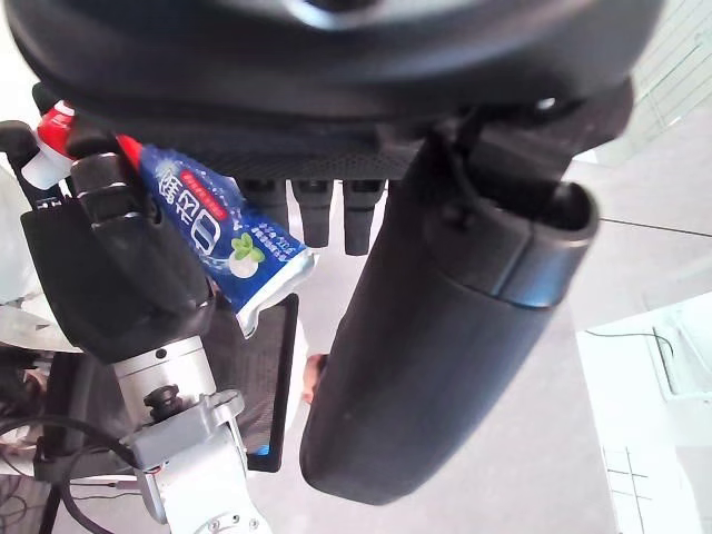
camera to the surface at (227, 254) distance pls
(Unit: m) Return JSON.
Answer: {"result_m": 0.140}
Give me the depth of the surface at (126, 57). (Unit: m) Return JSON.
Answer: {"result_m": 0.047}
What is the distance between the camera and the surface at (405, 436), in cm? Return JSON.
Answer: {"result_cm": 8.5}
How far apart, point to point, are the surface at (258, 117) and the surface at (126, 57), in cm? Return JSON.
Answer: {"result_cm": 1.9}
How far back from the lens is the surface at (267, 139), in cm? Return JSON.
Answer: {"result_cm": 5.8}
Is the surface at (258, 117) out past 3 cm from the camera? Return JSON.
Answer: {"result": true}
